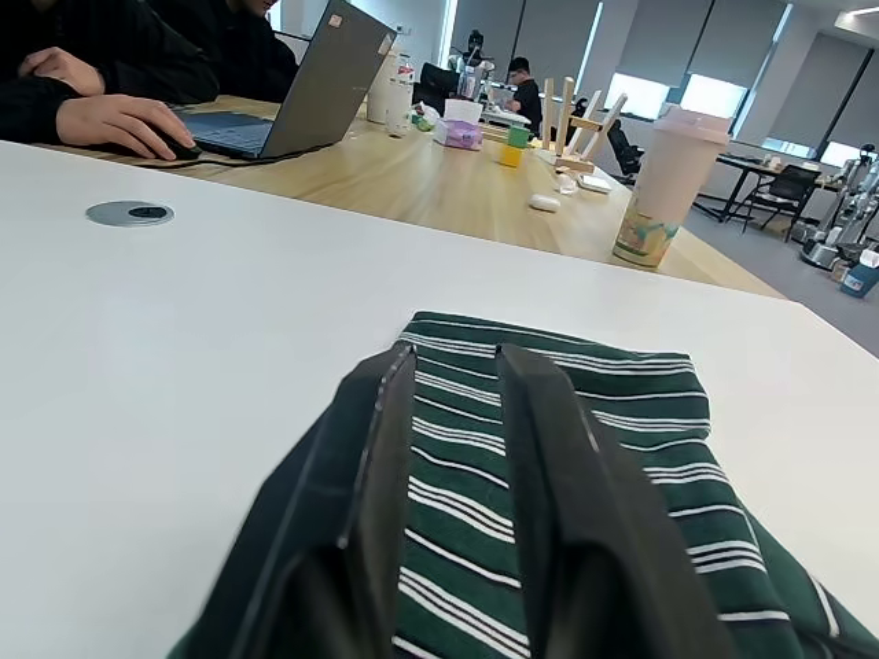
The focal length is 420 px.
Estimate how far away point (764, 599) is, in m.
0.145
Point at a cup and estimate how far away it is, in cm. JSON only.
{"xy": [669, 187], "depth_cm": 47.3}
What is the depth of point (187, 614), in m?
0.119
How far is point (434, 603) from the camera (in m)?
0.135
